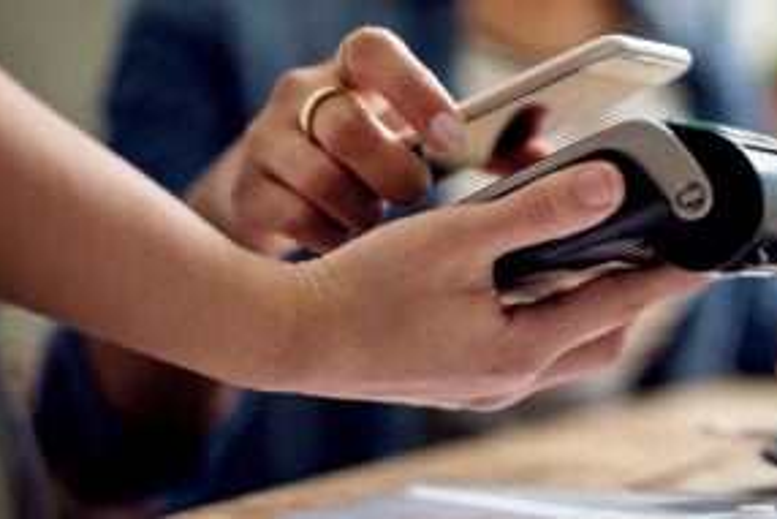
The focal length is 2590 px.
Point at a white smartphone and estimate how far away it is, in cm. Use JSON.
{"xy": [563, 91], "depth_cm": 97.8}
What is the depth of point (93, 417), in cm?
129.6
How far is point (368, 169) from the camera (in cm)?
101.0
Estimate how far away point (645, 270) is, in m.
0.916
